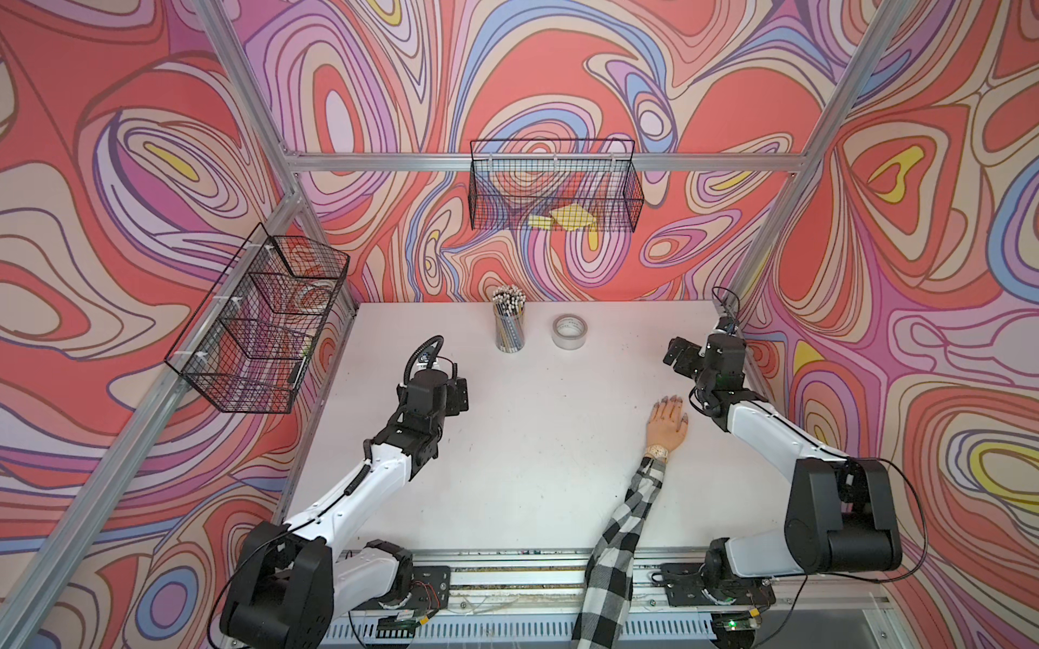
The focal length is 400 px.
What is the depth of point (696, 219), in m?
1.056
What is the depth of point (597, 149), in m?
0.923
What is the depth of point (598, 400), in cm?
101.3
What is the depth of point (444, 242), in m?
1.106
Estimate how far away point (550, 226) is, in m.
0.862
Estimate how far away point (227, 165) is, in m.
0.755
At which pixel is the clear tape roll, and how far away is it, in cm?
(568, 331), 115.1 cm
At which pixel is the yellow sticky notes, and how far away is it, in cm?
(569, 217), 93.2 cm
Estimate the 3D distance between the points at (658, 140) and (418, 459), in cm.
85.3
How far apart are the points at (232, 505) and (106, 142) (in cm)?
63.1
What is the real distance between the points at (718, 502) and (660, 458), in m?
0.154
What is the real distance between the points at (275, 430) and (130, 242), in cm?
47.8
